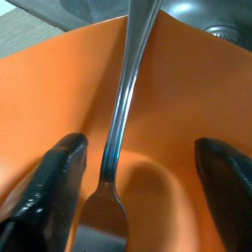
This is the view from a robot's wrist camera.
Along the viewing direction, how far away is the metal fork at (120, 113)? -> 10cm
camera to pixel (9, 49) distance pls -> 24cm
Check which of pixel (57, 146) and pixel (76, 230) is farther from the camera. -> pixel (76, 230)
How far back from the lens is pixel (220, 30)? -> 55cm
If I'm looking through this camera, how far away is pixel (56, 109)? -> 12cm
